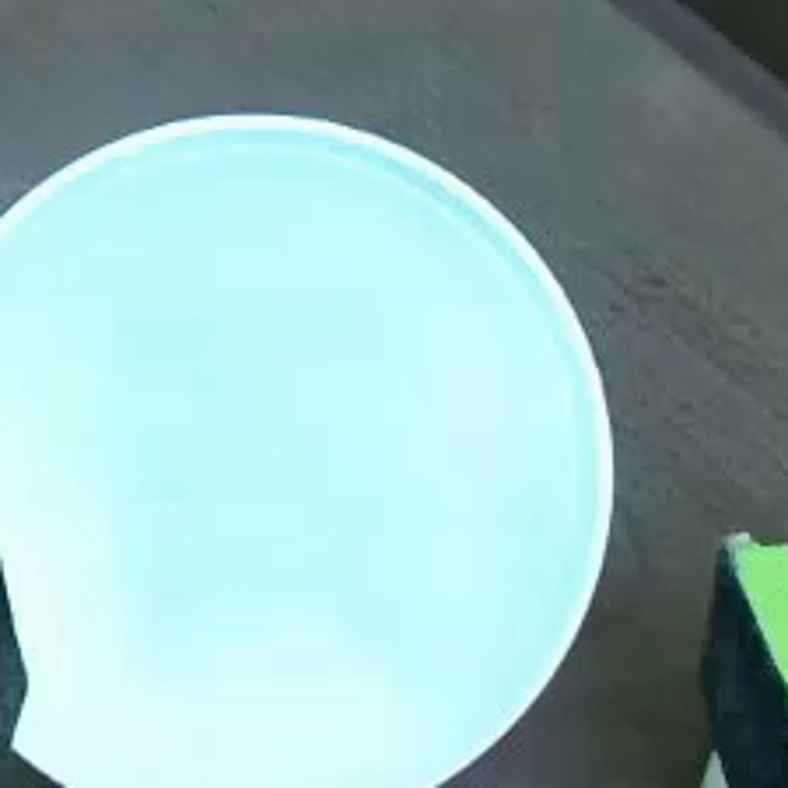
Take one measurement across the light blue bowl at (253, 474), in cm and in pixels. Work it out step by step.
Physical size ≈ 11.3 cm
Edges: (60, 170), (457, 772)
Apparent size = √((457 − 60)² + (772 − 170)²) = 721 px
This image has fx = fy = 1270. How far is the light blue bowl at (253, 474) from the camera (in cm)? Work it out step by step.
Depth = focal length × physical size / apparent size = 1270 × 11.3 / 721 = 19.9 cm
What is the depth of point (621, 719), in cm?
24.7
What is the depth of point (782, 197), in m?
0.270
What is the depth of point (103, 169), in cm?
19.6
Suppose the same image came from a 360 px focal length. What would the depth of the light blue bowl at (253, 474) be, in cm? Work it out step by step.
Depth = focal length × physical size / apparent size = 360 × 11.3 / 721 = 5.6 cm
